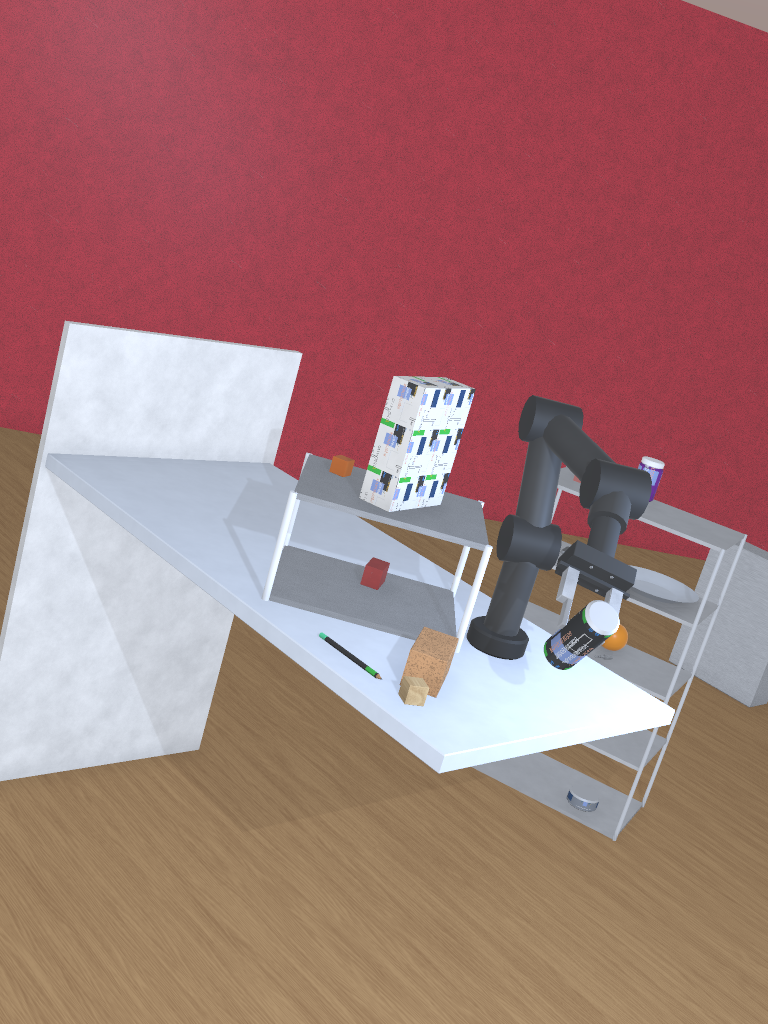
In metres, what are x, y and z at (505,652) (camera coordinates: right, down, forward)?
(0.203, 0.235, 2.004)

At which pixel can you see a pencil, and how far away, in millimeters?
(350, 656), 1829 millimeters

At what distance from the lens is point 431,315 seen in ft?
17.941

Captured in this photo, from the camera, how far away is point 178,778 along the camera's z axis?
9.335ft

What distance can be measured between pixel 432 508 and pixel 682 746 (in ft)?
7.075

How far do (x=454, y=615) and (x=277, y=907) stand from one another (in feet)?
2.645

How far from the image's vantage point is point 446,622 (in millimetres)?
2073

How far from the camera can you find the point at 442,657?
5.840 ft

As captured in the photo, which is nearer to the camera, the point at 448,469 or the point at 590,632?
the point at 590,632

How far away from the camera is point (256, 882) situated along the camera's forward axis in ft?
8.331

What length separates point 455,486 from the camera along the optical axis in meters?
5.797

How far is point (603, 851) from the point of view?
3077mm

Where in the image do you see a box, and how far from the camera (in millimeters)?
[416,442], 1945 millimeters

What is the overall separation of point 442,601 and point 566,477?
1.146m

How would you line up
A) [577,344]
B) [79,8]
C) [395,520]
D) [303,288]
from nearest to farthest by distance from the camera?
[395,520]
[79,8]
[303,288]
[577,344]

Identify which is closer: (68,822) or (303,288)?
(68,822)

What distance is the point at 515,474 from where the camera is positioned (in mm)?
5862

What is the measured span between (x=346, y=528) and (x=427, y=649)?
2.328ft

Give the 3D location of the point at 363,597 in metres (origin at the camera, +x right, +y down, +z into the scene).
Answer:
(-0.035, 0.148, 2.077)
